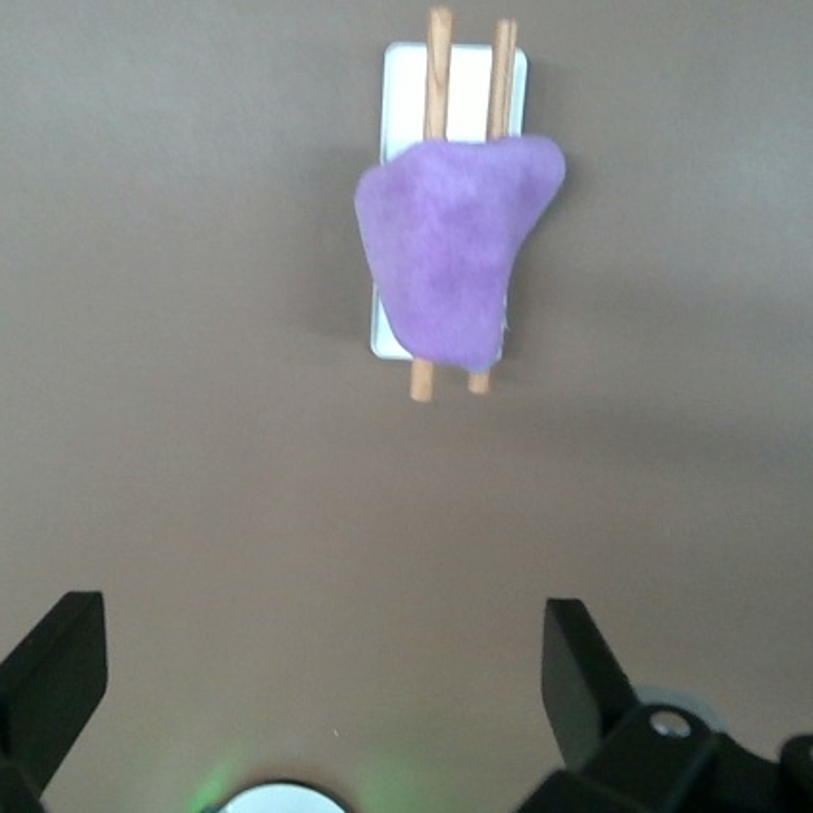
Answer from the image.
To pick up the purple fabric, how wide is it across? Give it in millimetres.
113
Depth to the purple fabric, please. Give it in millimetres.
454
